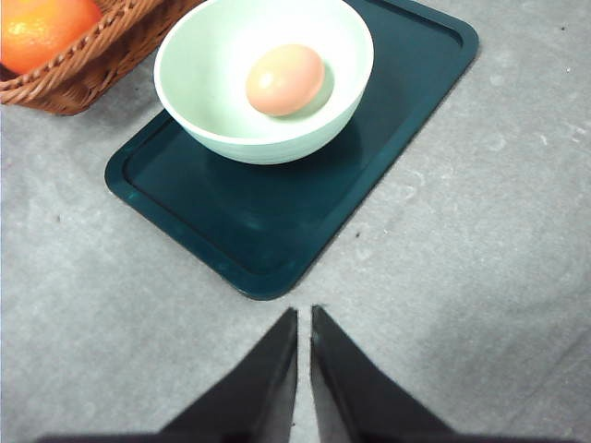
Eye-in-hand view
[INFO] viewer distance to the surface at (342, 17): 28 cm
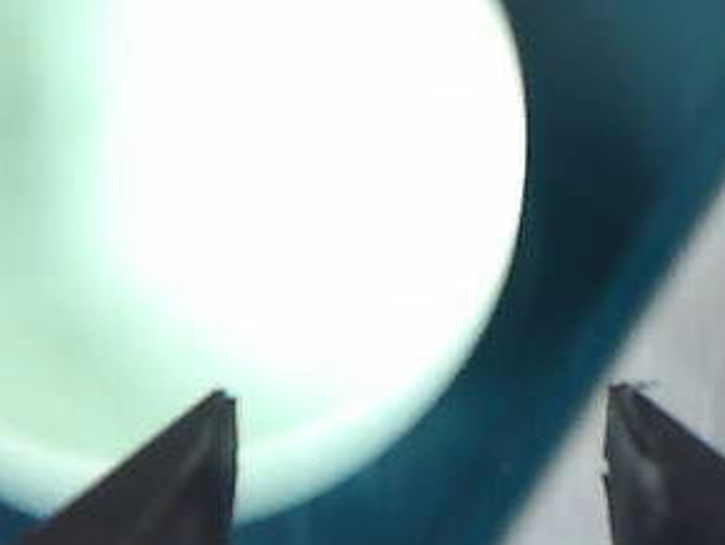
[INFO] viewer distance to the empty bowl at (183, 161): 27 cm
